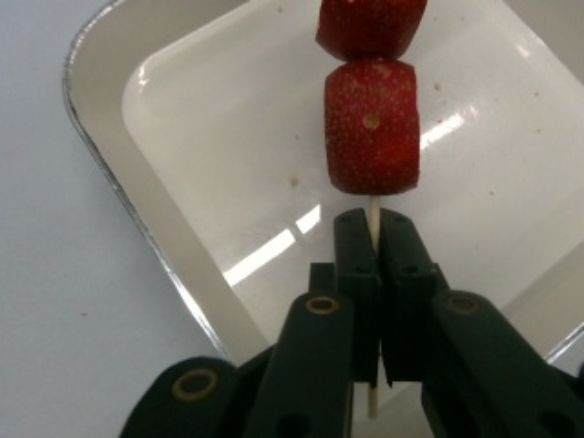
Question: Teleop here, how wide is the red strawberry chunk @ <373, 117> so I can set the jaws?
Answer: roughly 0.019m

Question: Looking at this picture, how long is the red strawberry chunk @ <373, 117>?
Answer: roughly 0.027m

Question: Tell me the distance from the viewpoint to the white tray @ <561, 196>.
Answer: roughly 0.125m

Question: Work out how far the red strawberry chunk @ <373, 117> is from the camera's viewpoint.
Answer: roughly 0.077m

